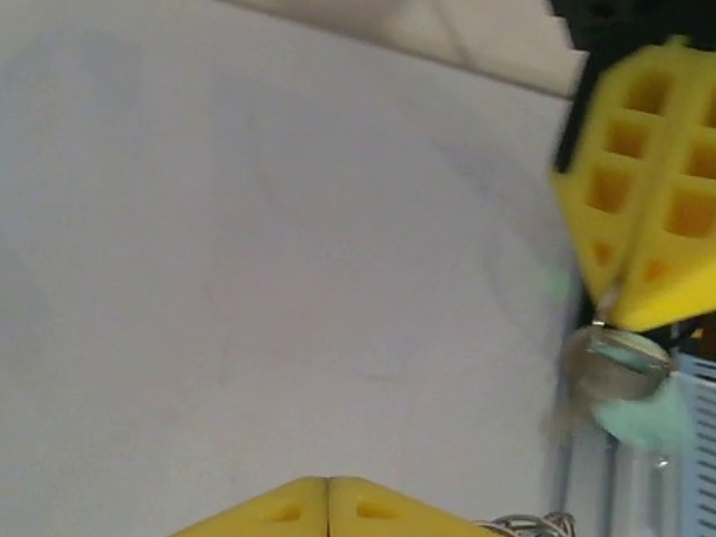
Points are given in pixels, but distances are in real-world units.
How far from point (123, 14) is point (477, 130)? ~42.8 cm
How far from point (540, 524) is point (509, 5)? ~54.3 cm
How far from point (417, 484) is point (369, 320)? ~13.0 cm
